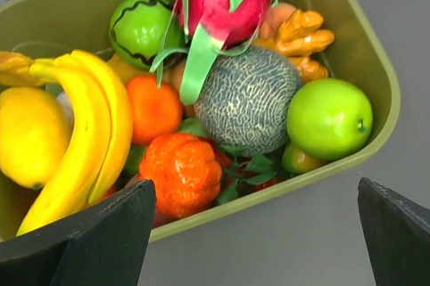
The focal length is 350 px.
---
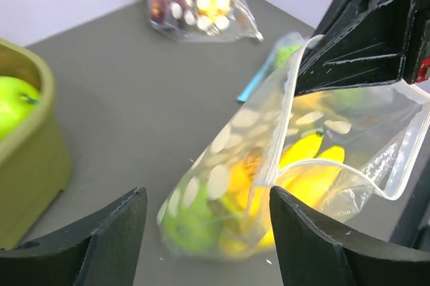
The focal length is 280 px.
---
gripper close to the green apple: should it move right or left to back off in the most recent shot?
Right.

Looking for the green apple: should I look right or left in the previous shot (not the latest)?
Right.

